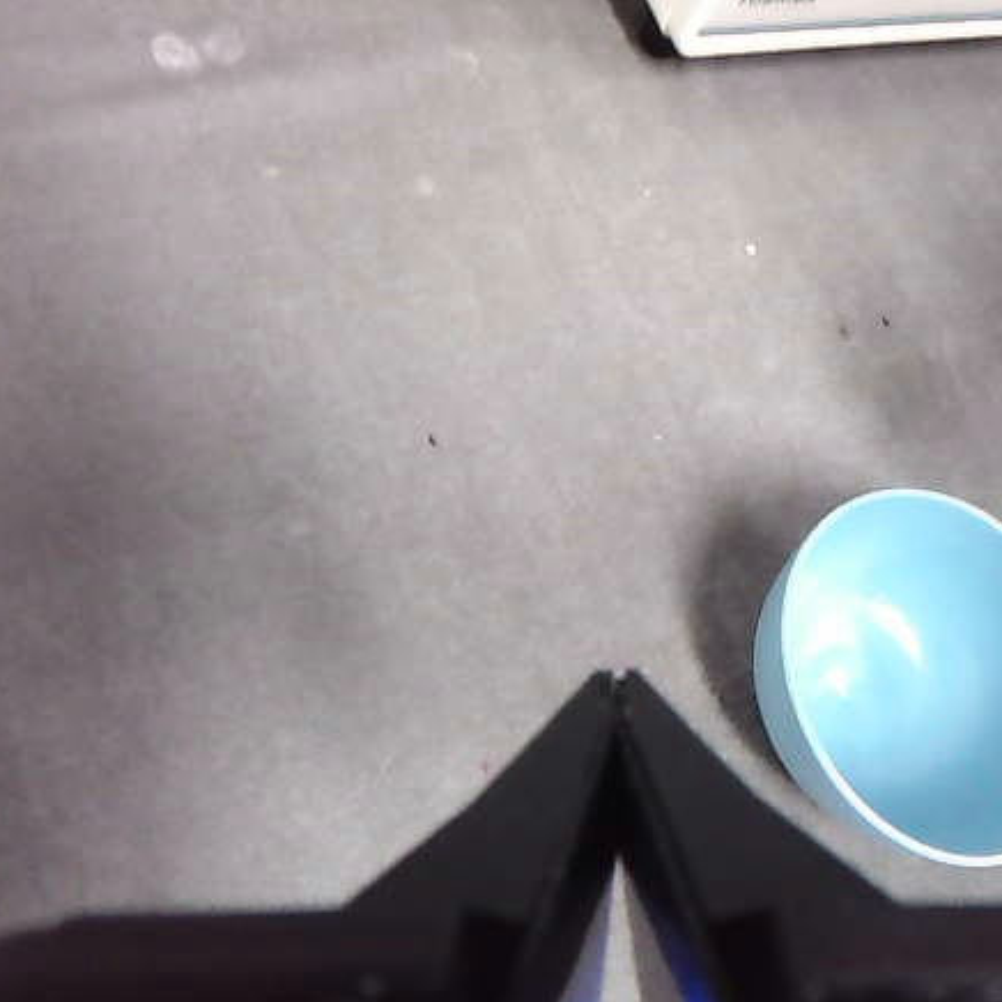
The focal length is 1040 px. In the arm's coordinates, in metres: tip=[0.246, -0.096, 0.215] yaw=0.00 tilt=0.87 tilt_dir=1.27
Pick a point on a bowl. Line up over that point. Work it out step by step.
Bowl: pixel (927, 679)
Where the gripper would land: (378, 910)
Gap right in the picture ≈ 0.191 m
Gap up in the picture ≈ 0.083 m
Picture right, in the arm's axes = (cos(yaw), sin(yaw)) = (cos(0.00), sin(0.00)) = (1.000, 0.000)
Picture up, in the arm's axes = (-sin(yaw), cos(yaw)) = (0.000, 1.000)
Move = gap right * picture right + gap up * picture up = 0.191 * (1.000, 0.000) + 0.083 * (0.000, 1.000) = (0.191, 0.083) m
Target = tip + move = (0.246, -0.096) + (0.191, 0.083) = (0.437, -0.013) m
Distance to move = sqrt(0.191^2 + 0.083^2) = 0.208 m
Lined up before the move (within 0.02 m)? 0.208 >= 0.02, so no
